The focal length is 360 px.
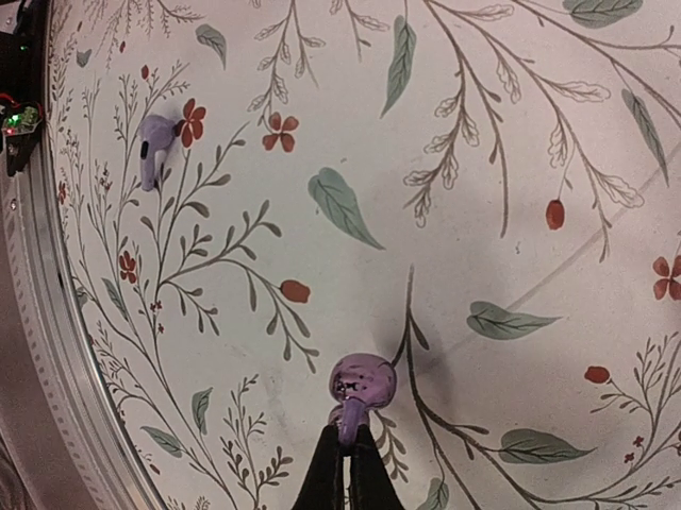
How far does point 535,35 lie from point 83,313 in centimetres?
25.6

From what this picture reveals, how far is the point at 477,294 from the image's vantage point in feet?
0.321

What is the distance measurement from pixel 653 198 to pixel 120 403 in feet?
0.853

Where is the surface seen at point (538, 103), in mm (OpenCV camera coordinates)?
(56, -43, 86)

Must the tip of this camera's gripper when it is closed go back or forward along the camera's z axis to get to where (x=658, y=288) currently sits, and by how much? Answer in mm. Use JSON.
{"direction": "back", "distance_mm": 17}

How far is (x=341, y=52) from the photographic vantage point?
0.108m

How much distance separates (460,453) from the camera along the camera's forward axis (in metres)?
0.102

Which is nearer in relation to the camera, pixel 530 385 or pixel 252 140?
pixel 530 385

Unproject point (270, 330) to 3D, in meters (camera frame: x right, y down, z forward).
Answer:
(-0.025, 0.028, 0.125)

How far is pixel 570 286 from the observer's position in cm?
8.7

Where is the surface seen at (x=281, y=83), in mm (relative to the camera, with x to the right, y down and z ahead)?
(-21, -60, 117)

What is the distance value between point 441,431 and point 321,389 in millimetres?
43

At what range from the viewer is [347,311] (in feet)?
0.373

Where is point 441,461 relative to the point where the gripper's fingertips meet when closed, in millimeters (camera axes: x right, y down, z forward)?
(32, 17, 11)

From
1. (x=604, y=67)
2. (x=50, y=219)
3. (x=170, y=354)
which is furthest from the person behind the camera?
(x=50, y=219)

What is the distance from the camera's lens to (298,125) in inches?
4.54

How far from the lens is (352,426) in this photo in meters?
0.088

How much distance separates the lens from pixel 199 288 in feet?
0.451

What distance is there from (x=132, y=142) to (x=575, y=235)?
0.184 meters

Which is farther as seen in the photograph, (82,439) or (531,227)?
(82,439)

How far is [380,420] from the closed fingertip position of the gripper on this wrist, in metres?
0.022

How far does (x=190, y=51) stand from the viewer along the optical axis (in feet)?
0.436

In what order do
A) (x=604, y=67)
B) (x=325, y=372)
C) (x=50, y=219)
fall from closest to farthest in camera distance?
(x=604, y=67)
(x=325, y=372)
(x=50, y=219)

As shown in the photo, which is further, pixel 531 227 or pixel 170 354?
pixel 170 354

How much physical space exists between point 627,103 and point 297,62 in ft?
0.352

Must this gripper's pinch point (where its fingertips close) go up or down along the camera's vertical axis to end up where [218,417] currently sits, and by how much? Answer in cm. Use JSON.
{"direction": "down", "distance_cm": 1.9}

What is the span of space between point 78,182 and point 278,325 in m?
0.159
